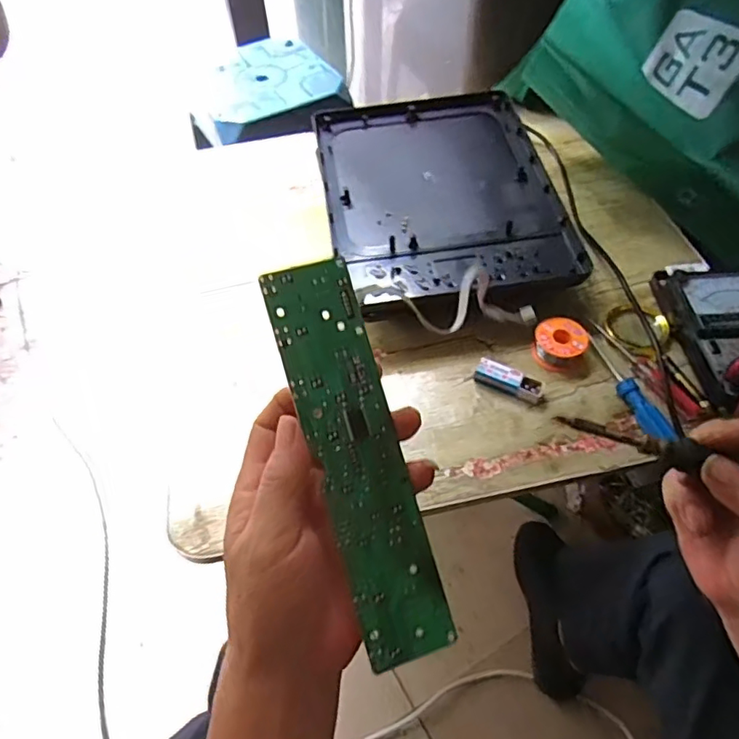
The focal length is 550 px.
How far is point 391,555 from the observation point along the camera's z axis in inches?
11.14

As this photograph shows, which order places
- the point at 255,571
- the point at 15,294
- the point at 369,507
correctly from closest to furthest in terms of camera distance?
the point at 255,571 → the point at 369,507 → the point at 15,294

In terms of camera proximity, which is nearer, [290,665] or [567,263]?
[290,665]

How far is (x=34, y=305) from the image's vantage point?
1.342 m

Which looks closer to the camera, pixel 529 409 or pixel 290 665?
pixel 290 665

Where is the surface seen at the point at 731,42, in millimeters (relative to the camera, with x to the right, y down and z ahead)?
(467, -422, 714)

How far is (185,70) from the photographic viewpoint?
214.3cm

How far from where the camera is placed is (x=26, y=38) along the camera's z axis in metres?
2.029

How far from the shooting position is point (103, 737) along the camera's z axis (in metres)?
0.829

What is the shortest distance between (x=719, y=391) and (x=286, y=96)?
0.844 metres

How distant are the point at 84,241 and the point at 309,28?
0.817 metres

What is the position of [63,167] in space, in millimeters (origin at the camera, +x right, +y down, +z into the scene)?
(-949, -626, 1717)

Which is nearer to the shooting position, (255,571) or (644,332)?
(255,571)

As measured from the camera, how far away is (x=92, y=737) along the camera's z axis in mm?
832

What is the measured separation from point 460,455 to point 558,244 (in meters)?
0.280

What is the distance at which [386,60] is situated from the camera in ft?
4.151

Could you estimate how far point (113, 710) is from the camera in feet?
2.796

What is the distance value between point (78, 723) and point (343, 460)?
86.7 centimetres

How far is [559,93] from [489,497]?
522 millimetres

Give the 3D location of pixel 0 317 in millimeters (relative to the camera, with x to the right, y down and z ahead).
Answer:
(-880, -124, 1320)

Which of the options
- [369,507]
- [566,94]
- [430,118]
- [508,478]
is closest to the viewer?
[369,507]

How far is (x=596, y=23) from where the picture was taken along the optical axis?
0.675 m

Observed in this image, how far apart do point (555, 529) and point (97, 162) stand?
5.521 feet
